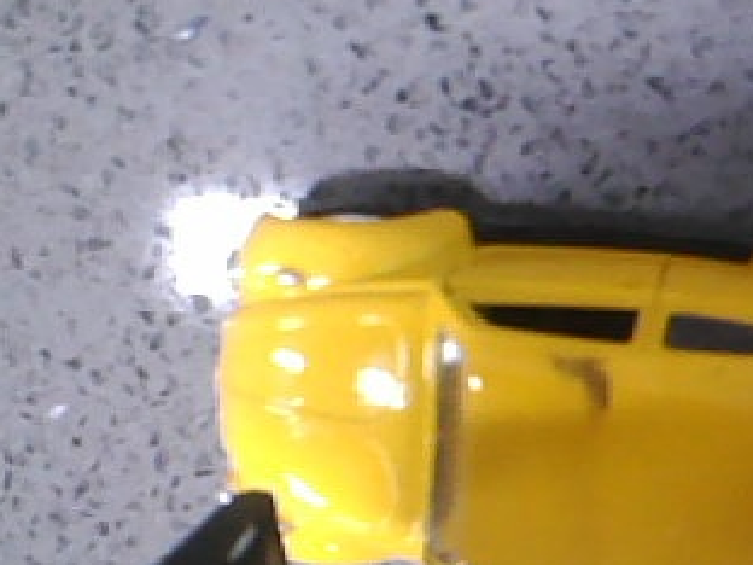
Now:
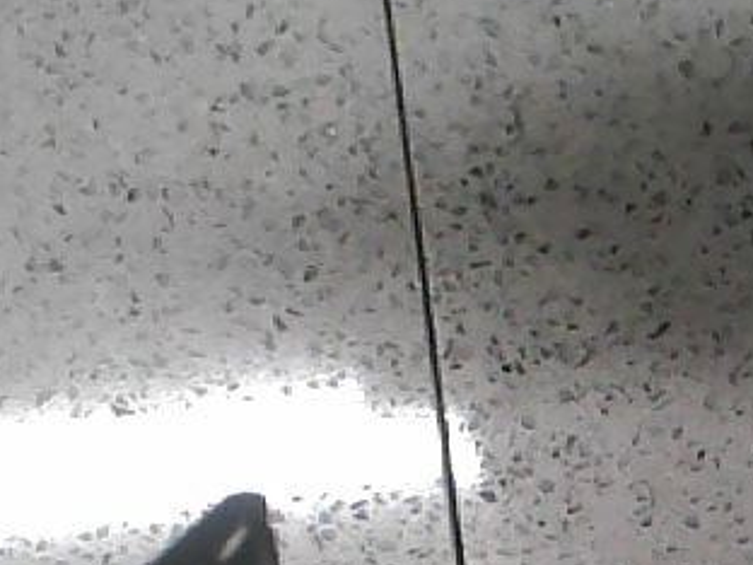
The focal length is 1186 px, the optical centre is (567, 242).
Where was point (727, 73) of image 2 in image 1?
out of view
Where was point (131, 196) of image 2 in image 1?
out of view
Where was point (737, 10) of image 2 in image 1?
out of view
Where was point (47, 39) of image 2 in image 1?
out of view
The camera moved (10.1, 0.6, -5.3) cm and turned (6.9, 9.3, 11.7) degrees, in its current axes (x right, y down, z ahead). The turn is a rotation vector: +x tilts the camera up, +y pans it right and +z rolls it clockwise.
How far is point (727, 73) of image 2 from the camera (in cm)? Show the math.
Same point in image 1: out of view, so can't triangulate
Estimated depth ≈ 22.0 cm
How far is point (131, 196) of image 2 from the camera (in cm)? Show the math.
Same point in image 1: out of view, so can't triangulate
Estimated depth ≈ 21.6 cm
